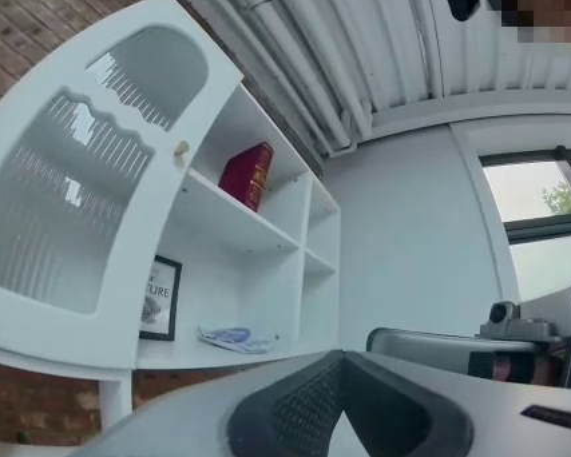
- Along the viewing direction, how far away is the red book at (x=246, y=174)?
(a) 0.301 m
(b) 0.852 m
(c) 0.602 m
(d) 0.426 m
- c
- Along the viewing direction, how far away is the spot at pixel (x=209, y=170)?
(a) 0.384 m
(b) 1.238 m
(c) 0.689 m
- c
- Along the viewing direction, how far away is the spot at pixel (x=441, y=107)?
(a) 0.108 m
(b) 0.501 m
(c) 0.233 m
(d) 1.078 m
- d
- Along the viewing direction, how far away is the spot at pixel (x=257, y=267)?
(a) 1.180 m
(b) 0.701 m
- b
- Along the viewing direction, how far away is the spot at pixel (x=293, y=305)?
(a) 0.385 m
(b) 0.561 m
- b
